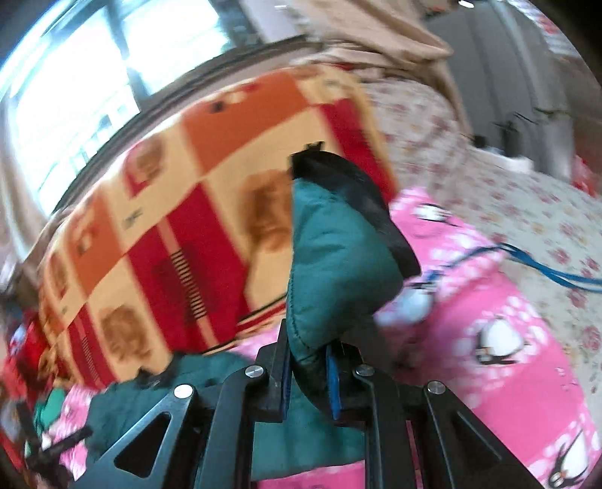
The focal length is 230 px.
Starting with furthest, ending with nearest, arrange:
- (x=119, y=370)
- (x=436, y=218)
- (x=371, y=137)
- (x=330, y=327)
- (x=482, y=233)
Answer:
(x=119, y=370) > (x=371, y=137) > (x=482, y=233) > (x=436, y=218) > (x=330, y=327)

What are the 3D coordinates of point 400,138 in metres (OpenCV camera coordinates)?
(0.181, -0.238, 0.359)

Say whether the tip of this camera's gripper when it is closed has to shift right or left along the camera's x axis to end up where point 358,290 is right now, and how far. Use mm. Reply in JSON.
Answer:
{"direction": "right", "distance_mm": 19}

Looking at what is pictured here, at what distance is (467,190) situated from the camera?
354 millimetres

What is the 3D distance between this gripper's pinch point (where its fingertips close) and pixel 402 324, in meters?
0.140

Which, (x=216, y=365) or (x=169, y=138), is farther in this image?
(x=169, y=138)

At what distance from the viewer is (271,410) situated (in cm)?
6.4

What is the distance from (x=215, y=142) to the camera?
0.367 meters

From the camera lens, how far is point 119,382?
424mm

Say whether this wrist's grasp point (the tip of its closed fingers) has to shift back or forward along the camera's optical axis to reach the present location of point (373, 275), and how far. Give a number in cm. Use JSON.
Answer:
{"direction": "back", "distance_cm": 4.9}

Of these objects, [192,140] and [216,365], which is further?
[192,140]

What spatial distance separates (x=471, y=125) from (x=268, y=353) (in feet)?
2.898

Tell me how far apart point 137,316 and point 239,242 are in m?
0.299

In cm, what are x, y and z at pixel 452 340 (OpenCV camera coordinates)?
(13.9, 6.8, 17.6)

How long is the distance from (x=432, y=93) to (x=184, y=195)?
2.023 feet

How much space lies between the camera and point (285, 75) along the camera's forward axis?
36.1cm

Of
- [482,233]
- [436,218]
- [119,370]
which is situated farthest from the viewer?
[119,370]

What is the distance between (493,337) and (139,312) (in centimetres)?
59.2

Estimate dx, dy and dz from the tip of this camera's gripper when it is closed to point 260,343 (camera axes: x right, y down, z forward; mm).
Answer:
(-74, 96, 249)

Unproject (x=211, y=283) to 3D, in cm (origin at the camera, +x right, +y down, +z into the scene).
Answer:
(-16.7, 3.0, 39.9)

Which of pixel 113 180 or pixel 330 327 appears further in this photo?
pixel 113 180

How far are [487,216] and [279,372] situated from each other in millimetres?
409

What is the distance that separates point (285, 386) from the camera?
74 millimetres

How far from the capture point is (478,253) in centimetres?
20.5

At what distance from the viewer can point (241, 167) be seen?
1.232ft

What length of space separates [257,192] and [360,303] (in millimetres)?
352

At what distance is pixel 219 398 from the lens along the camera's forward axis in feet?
0.206
